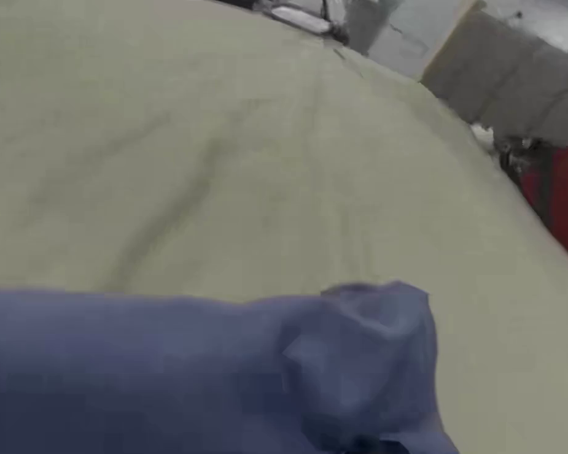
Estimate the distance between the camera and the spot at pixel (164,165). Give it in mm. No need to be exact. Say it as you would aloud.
two hundred eighteen millimetres
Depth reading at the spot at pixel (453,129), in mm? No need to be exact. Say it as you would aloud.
seven hundred thirteen millimetres
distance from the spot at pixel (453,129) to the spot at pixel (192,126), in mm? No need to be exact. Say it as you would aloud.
six hundred forty-five millimetres
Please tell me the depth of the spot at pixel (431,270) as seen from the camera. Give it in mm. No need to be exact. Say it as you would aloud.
two hundred forty-four millimetres
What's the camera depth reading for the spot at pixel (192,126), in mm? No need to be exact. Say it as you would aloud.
two hundred sixty-seven millimetres
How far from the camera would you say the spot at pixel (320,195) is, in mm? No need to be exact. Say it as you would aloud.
two hundred sixty millimetres
